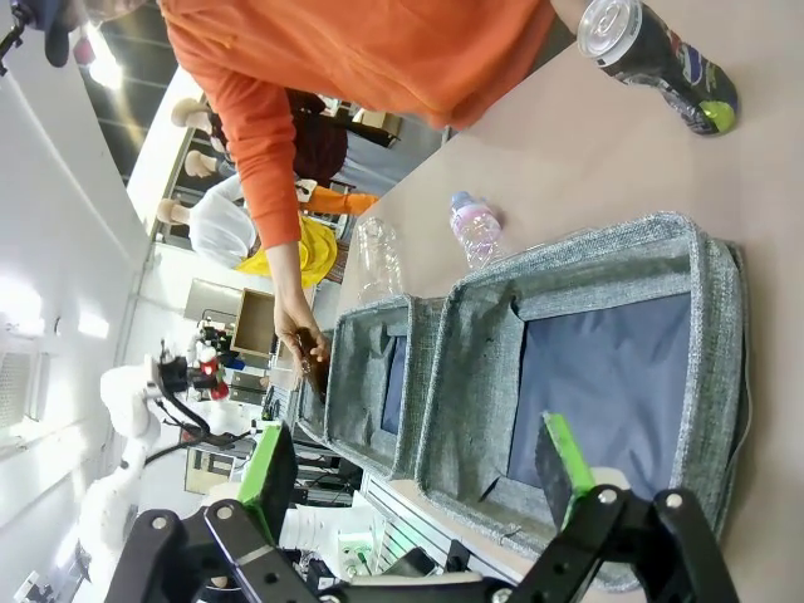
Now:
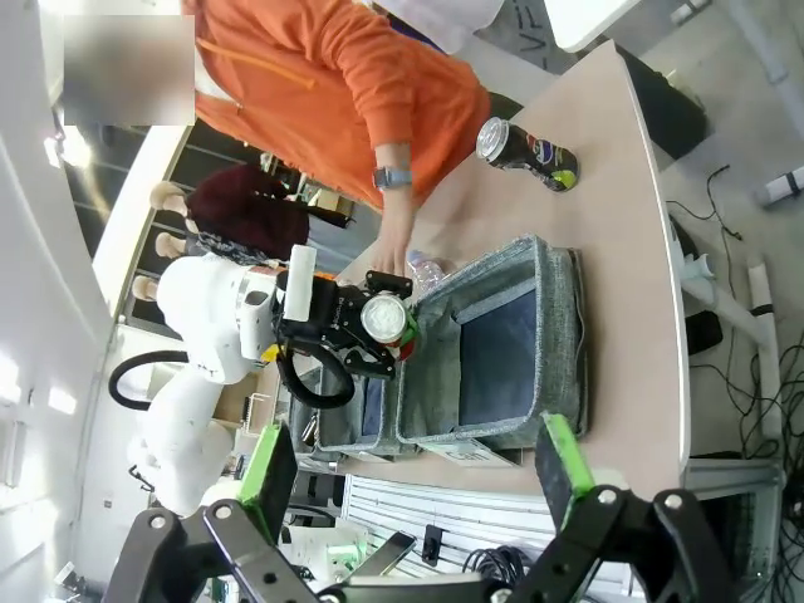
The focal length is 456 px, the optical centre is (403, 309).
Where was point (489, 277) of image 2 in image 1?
[584, 267]
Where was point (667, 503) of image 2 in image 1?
on the gripper
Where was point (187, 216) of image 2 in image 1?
[212, 134]
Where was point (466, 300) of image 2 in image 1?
[536, 285]
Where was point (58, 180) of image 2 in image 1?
[80, 102]
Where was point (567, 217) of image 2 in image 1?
[718, 183]
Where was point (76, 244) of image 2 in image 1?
[104, 165]
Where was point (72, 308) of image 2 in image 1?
[102, 231]
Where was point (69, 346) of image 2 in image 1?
[100, 269]
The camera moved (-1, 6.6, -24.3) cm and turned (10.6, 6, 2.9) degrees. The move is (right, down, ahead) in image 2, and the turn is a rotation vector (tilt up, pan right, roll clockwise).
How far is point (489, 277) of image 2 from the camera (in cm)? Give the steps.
Same point in image 1: (584, 267)
Lens distortion: too large to triangulate
Depth ≈ 58.0 cm
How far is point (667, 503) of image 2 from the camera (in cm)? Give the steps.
Same point in image 1: it moves with the camera, so can't triangulate
Depth ≈ 9.2 cm
